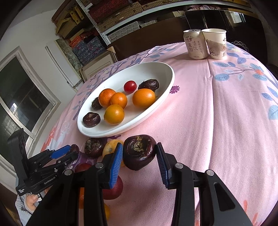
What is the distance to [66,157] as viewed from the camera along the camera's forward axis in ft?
0.549

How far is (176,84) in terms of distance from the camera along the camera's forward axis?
21.2 cm

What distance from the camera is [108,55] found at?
3.476 ft

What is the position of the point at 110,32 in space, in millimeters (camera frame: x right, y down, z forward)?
(-333, -992, 906)

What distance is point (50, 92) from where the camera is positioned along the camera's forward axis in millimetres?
990

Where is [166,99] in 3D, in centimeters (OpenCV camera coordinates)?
(5.1, -3.7, 19.9)

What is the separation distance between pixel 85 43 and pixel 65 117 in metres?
1.323

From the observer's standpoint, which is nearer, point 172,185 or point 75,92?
point 172,185

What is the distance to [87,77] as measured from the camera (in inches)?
51.97

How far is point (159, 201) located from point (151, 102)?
14.8 centimetres

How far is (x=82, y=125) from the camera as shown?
21.8 cm

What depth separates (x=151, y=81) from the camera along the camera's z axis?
0.196 m

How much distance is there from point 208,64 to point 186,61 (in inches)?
2.83

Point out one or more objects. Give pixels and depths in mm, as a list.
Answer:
- cherry tomato [130,86]: 240 mm

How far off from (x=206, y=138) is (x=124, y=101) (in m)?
0.162

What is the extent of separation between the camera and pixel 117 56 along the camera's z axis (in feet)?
3.518

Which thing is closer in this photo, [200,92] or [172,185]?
[172,185]

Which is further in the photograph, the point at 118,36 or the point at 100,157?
the point at 118,36
